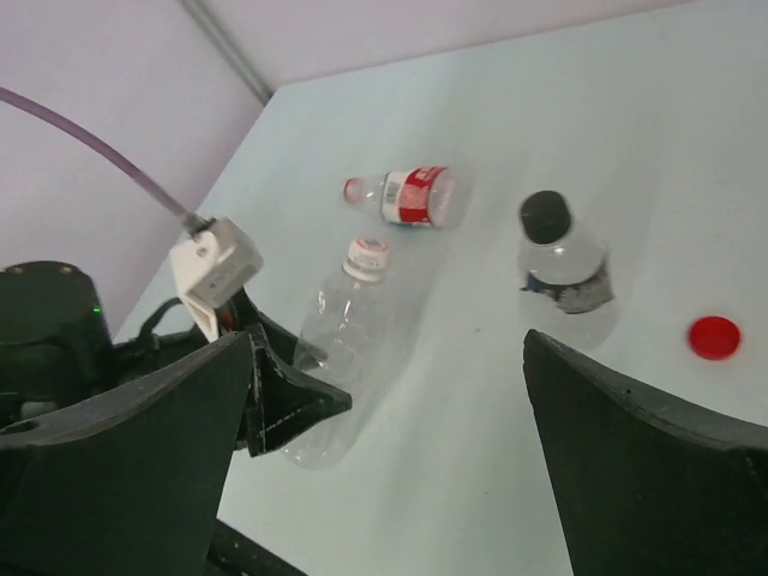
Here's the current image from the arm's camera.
Which horizontal direction in the image must a gripper holding the white cap seen at (367, 255) go to deliver it to the black cap seen at (547, 213), right or left?
[1] left
[2] right

[2]

If the loose red cap seen at (714, 337) is pushed straight away from the black cap seen at (547, 213), which way does the loose red cap seen at (714, 337) slide in the image, right or left?
[1] right
[2] left

[1]

Which would a vertical shutter slit moving right-to-left across the frame expose last, the white cap seen at (367, 255) or the loose red cap seen at (714, 337)?
[1] the white cap
[2] the loose red cap

[1]

